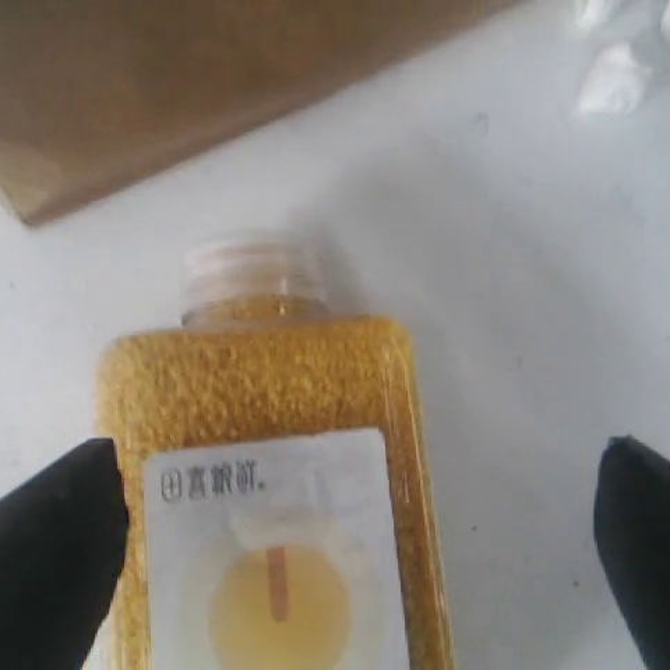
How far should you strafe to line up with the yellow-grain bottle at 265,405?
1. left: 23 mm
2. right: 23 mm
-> 1. left: 23 mm
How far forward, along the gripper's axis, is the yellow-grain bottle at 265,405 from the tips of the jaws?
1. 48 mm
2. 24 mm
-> 1. 48 mm
